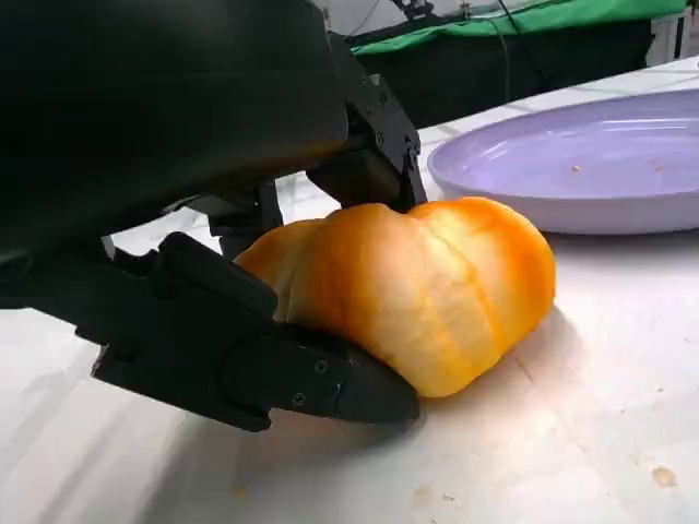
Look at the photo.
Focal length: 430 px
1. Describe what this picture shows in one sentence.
A black gripper holds a golden-brown bread roll on a white surface, with a light purple plate behind it.
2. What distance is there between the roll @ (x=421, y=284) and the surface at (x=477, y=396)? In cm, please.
4.4
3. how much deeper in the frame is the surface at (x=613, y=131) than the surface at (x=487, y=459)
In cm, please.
19.3
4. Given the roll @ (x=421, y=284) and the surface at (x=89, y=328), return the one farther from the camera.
roll @ (x=421, y=284)
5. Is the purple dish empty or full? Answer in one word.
Empty
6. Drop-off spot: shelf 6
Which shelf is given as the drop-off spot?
The drop-off spot is shelf 6.
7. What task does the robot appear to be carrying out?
The gripper seems to be picking up or placing a bread roll on a table.
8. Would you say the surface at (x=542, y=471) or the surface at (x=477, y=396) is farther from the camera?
surface at (x=477, y=396)
